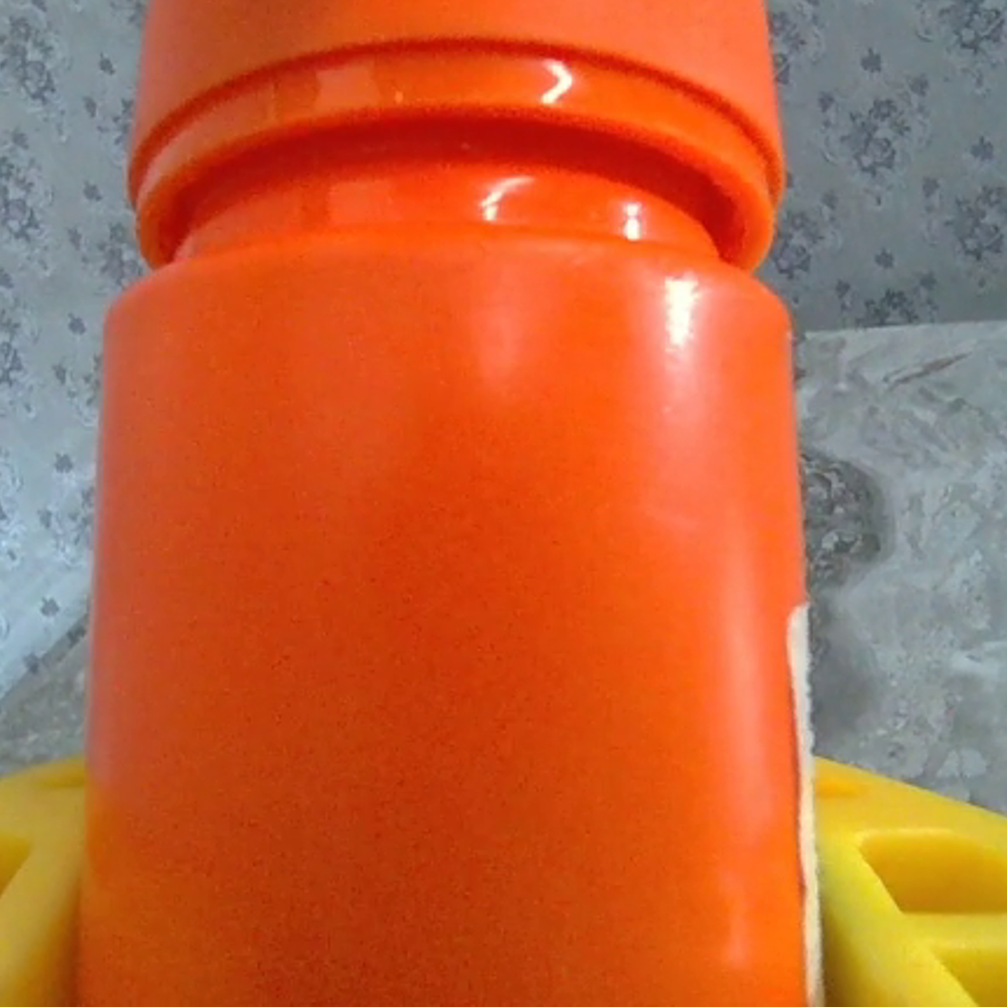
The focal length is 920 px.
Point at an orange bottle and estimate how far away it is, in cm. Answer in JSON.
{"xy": [450, 572], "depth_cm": 4.8}
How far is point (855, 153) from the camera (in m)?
0.590
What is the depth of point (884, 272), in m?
0.624
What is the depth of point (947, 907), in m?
0.067
